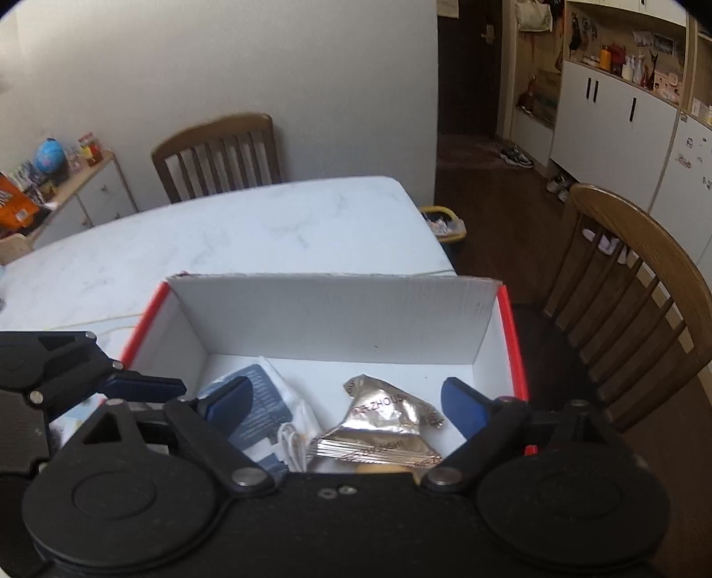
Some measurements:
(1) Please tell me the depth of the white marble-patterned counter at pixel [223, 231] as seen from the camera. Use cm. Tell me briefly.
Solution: The camera is separated from the white marble-patterned counter at pixel [223, 231] by 49.7 cm.
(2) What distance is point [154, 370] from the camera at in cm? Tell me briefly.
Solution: The estimated depth of point [154, 370] from the camera is 23.7 cm.
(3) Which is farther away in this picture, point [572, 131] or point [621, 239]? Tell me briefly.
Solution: Of the pair point [572, 131] and point [621, 239], the one farther out is point [572, 131].
